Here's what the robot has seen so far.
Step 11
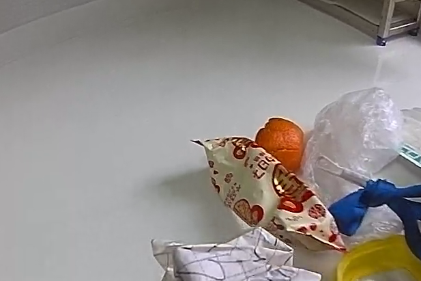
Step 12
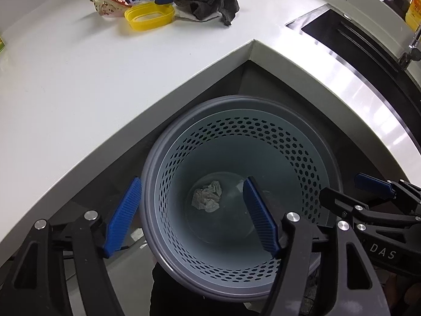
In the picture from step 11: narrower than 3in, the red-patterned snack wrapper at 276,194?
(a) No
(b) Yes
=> b
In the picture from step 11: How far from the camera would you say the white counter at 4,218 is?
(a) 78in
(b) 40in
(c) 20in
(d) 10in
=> d
